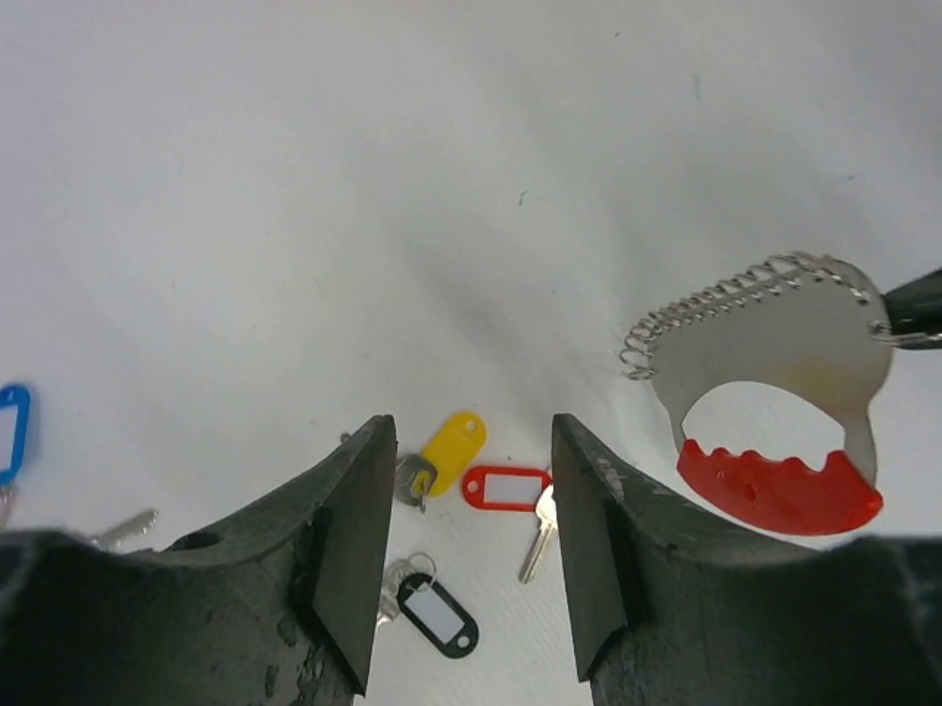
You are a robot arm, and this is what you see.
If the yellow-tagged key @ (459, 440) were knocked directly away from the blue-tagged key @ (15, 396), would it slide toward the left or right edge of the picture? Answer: right
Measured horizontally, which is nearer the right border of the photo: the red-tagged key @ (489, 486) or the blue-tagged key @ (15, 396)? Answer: the red-tagged key
